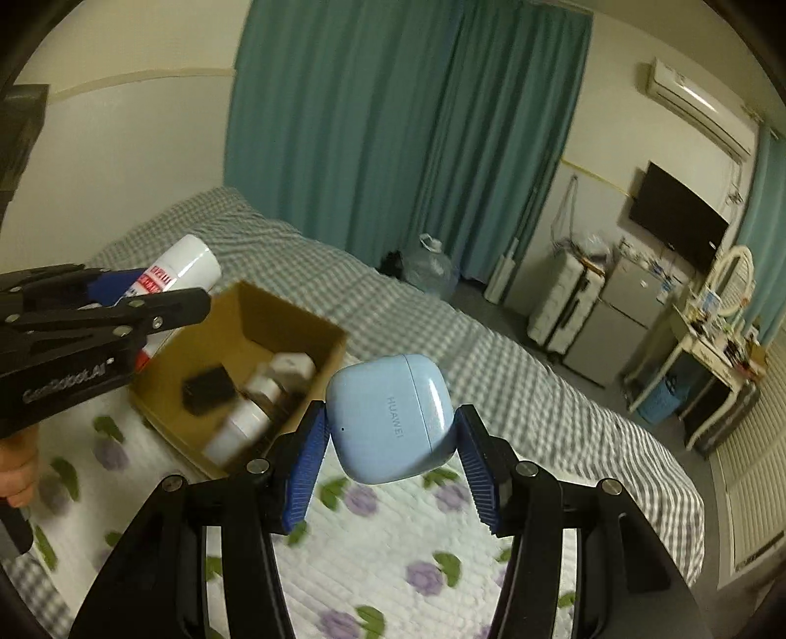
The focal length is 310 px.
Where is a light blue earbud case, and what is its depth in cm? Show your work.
Position in the image: (388, 418)
Endpoints: (331, 435), (451, 401)
Apparent size = sqrt((451 - 331)^2 + (435 - 401)^2) = 125 px
Real size: about 4.2 cm
Depth = focal length * real size / apparent size = 310 * 4.2 / 125 = 10.4 cm
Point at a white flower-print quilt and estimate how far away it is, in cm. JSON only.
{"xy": [393, 541], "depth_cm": 28.1}
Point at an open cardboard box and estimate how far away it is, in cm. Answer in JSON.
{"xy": [290, 315], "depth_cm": 37.7}
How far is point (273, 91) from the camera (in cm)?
82.2
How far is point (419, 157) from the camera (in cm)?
191.3
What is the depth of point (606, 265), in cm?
135.2
